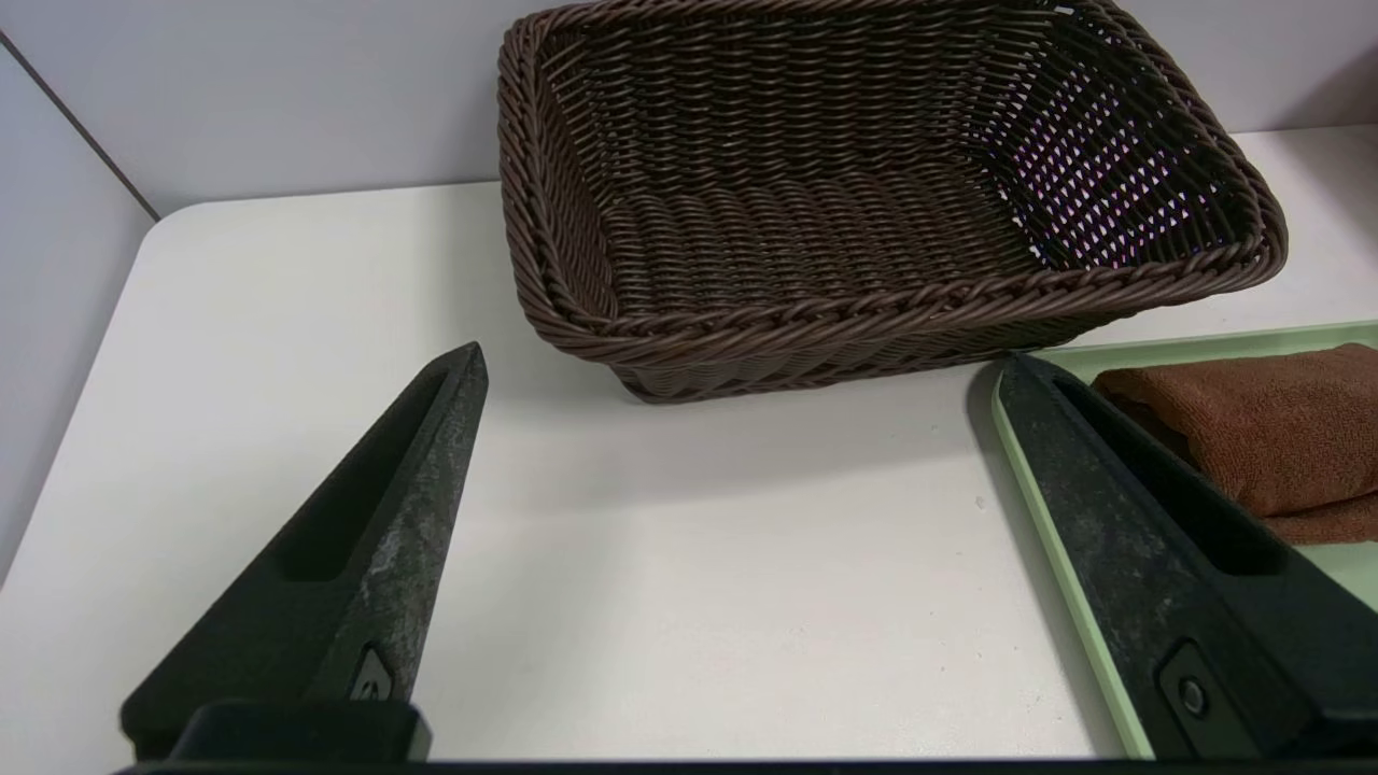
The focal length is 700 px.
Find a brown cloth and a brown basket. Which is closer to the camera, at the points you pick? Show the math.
Brown cloth: at (1265, 418), depth ≈ 25.7 cm
Brown basket: at (844, 189), depth ≈ 39.4 cm
Compare the depths: 25.7 < 39.4
Answer: brown cloth
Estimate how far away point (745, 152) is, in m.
0.38
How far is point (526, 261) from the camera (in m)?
0.24
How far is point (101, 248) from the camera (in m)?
0.36
